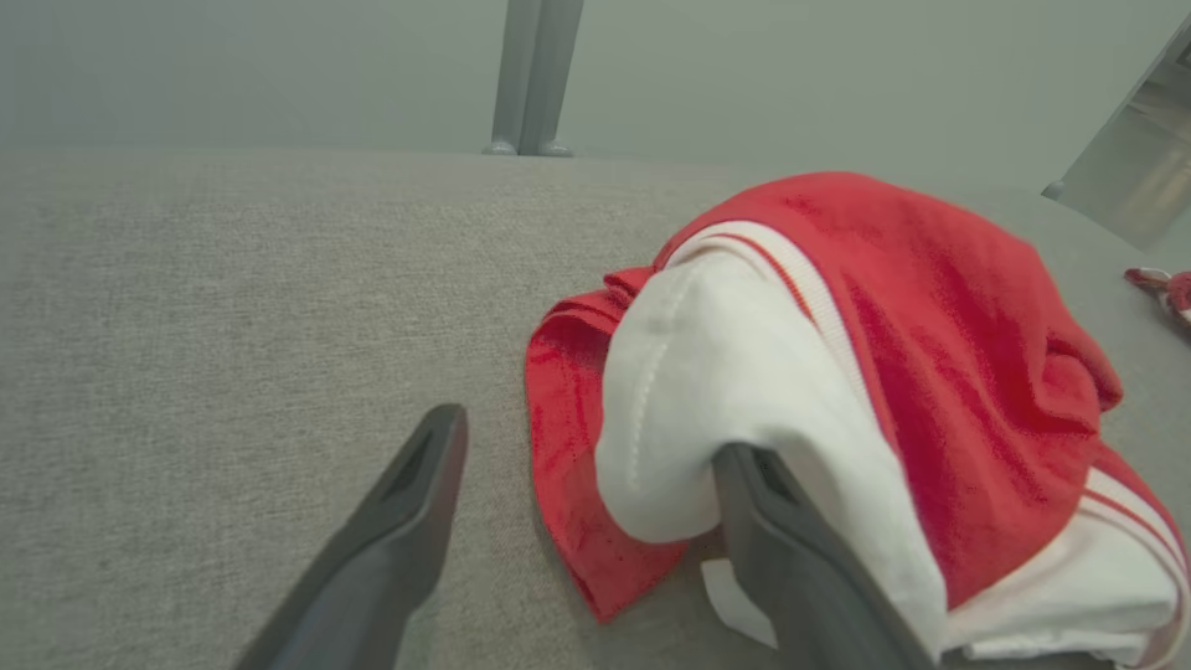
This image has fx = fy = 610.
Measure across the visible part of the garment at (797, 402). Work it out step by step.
Actual size ≈ 15.7 cm
Endpoints: (527, 375), (1098, 434)
Apparent size = √((1098 − 527)² + (434 − 375)²) = 574 px
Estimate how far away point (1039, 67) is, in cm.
84.7
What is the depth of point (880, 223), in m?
0.17
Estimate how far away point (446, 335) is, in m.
0.20
